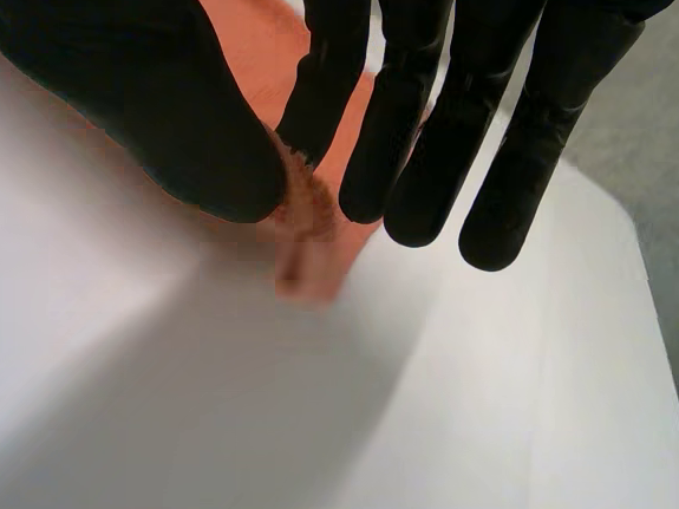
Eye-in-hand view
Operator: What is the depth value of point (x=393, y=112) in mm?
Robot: About 141 mm.
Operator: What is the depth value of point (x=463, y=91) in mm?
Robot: About 125 mm.
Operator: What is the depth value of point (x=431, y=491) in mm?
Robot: About 181 mm.
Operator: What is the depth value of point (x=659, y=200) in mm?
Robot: About 615 mm.
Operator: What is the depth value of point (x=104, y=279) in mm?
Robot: About 166 mm.
